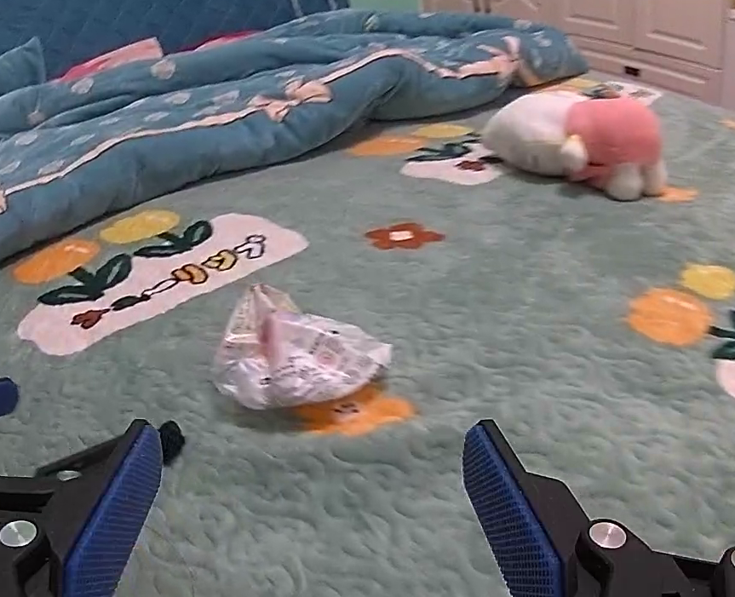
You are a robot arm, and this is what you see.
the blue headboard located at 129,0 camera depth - 156.5 centimetres.
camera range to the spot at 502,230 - 59.8 centimetres.
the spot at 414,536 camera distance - 29.1 centimetres.
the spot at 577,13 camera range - 193.1 centimetres.
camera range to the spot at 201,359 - 43.6 centimetres.
